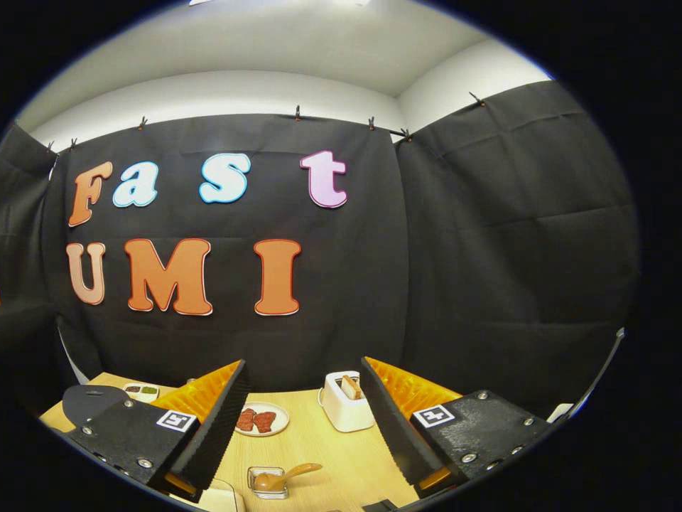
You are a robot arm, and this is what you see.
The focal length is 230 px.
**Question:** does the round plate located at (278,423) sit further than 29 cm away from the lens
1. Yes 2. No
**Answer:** 1

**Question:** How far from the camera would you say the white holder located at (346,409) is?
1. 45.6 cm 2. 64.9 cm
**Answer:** 1

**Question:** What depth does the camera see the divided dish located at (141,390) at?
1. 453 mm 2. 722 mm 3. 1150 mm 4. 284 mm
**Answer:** 1

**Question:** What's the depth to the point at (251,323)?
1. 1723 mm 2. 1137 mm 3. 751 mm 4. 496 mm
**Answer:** 3

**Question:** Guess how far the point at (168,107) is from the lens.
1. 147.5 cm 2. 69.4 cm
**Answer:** 2

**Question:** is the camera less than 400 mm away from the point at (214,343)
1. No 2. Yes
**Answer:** 1

